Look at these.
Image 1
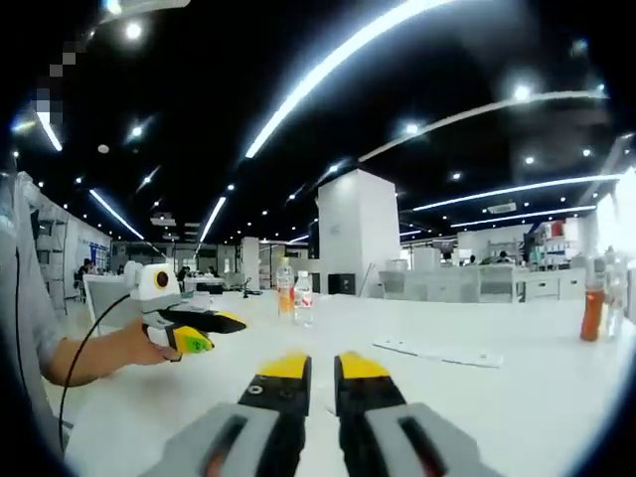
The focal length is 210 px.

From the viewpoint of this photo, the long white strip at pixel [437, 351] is 0.34 m away.
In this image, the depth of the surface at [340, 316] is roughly 0.78 m.
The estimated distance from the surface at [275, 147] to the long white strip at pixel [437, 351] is 3.33 m.
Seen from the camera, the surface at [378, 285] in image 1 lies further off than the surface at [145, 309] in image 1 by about 2.66 m.
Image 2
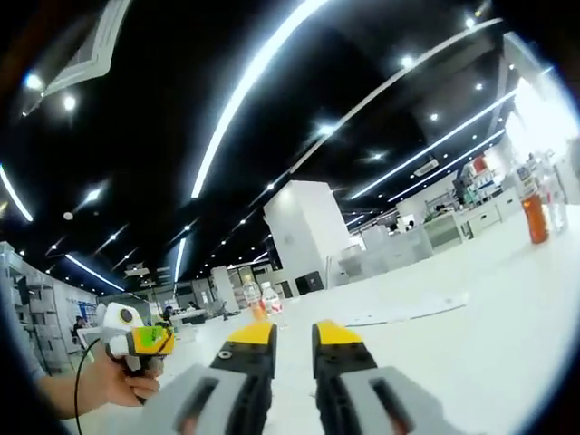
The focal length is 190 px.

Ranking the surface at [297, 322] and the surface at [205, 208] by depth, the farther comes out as the surface at [205, 208].
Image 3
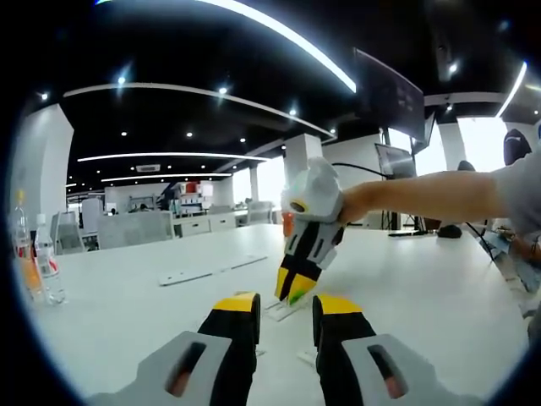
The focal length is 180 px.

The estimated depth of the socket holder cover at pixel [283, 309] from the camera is 0.22 m.
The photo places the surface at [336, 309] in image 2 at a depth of 0.64 m.
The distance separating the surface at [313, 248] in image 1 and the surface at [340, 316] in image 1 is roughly 3.55 m.
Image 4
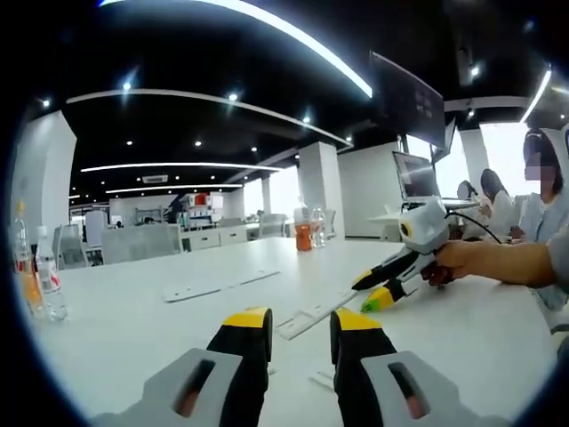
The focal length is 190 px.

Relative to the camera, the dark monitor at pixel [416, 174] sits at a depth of 0.74 m.
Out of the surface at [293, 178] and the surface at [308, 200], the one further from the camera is the surface at [293, 178].
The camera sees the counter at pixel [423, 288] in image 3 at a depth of 0.19 m.
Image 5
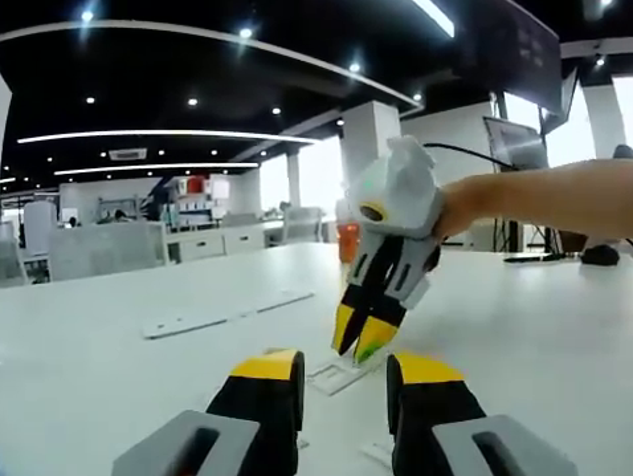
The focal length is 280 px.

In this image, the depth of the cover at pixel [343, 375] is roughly 0.23 m.
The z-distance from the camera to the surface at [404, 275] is 0.24 m.
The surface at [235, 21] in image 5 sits 2.12 m from the camera.
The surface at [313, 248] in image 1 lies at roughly 4.31 m from the camera.
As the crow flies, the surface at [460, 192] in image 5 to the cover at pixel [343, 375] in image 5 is 0.21 m.
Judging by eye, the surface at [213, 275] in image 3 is 0.36 m from the camera.
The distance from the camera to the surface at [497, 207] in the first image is 4.27 m.
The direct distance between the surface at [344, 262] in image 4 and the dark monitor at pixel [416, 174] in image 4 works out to 0.58 m.
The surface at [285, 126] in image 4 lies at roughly 3.68 m from the camera.
